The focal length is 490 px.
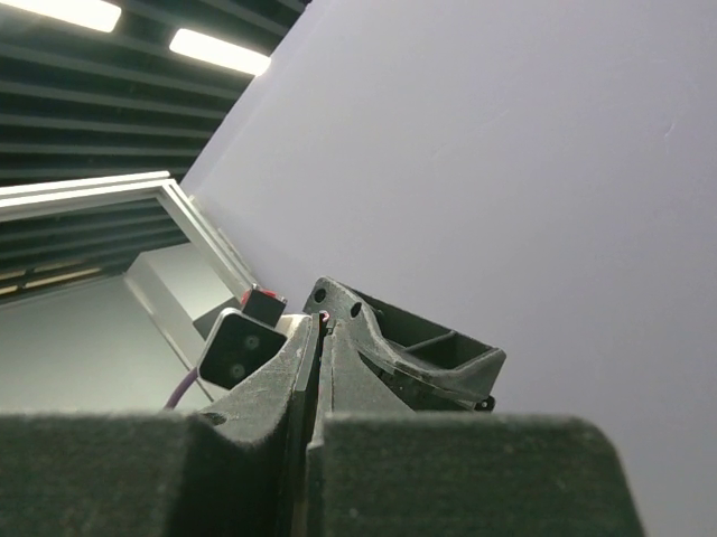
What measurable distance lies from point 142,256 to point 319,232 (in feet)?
11.305

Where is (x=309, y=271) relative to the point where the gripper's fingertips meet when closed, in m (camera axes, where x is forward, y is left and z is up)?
(0.612, 0.066, 0.014)

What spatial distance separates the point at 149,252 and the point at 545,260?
12.295ft

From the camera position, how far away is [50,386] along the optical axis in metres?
2.962

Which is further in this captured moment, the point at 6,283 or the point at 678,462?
the point at 6,283

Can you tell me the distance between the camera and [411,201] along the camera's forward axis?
660mm

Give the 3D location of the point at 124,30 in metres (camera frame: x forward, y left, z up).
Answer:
(2.233, 1.101, 1.121)

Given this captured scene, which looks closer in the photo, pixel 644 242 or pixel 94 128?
pixel 644 242

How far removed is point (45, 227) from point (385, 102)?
10.435 feet

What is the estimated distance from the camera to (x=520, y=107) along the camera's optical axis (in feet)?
1.882

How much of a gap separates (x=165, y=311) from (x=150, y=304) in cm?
16.4

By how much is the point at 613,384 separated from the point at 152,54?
8.690ft

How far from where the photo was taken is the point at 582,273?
1.893ft

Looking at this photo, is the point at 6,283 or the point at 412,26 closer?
the point at 412,26

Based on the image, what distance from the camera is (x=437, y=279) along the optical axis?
2.176ft

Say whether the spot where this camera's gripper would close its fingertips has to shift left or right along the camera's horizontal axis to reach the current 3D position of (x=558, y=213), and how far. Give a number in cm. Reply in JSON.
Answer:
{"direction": "right", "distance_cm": 24.5}

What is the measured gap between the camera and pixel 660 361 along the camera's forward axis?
1.834 feet

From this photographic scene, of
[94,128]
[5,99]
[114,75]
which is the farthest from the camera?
[94,128]

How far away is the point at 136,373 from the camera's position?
3349mm

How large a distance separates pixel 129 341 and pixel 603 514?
3880mm

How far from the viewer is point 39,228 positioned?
3.046 metres

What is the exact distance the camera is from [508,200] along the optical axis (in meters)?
0.600

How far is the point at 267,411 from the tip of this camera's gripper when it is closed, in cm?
7.3

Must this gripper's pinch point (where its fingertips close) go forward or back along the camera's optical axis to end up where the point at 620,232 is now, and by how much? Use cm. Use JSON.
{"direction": "forward", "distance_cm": 40.1}

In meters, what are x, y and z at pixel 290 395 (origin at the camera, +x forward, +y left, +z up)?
(0.084, 0.012, -0.022)

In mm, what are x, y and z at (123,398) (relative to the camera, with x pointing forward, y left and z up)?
(3175, 1562, -868)

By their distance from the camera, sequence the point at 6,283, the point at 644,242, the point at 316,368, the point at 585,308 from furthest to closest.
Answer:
the point at 6,283 → the point at 585,308 → the point at 644,242 → the point at 316,368
